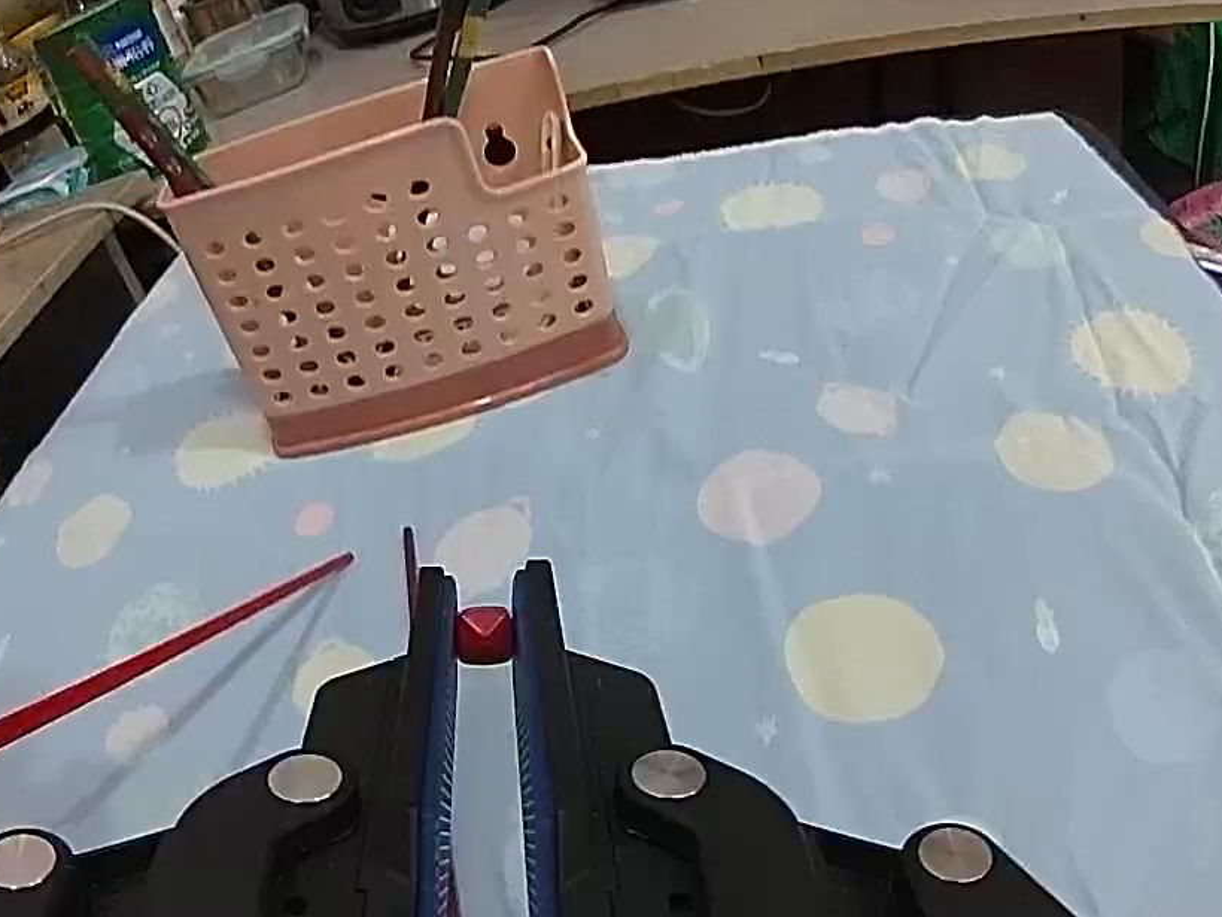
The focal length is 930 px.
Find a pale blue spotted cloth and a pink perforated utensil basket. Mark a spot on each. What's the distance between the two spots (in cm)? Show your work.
Pale blue spotted cloth: at (941, 494), depth ≈ 31.7 cm
Pink perforated utensil basket: at (394, 272), depth ≈ 40.6 cm
Offset across the image ≈ 23.0 cm
Depth offset = 40.6 − 31.7 = 8.9 cm
Straight-line distance = √(offset across the image² + depth offset²) = √(23.0² + 8.9²) = 24.7 cm
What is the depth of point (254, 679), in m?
0.347
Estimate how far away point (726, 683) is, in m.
0.287
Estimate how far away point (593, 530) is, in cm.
35.9
